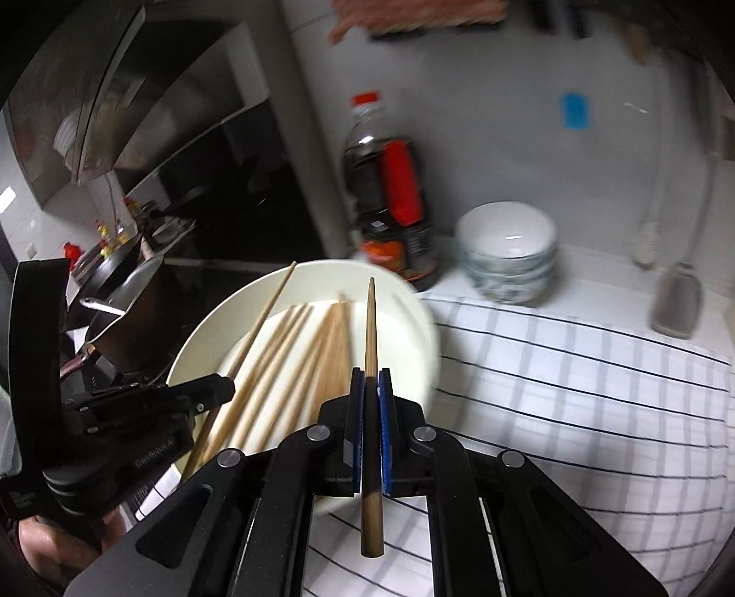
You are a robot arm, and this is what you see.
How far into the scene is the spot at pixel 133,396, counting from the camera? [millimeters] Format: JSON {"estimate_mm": 132}
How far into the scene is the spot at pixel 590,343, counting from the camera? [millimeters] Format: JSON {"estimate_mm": 236}
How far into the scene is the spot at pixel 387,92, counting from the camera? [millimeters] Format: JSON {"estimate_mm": 284}
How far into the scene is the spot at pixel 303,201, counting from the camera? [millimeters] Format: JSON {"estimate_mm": 373}
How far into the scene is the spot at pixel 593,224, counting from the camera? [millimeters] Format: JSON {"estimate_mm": 273}
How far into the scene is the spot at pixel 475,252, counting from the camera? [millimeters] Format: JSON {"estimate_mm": 275}
